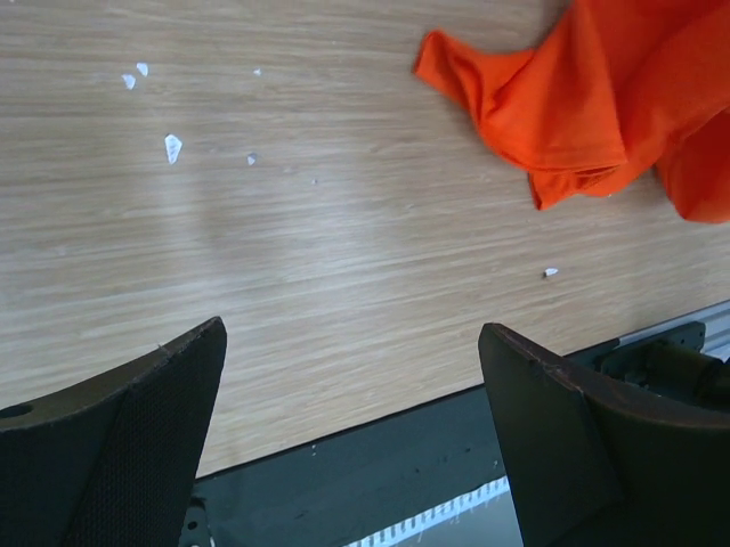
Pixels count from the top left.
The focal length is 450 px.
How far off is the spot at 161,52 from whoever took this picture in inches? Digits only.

10.0

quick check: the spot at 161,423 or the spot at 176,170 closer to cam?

spot at 161,423

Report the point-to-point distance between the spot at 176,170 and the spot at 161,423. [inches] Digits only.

8.2

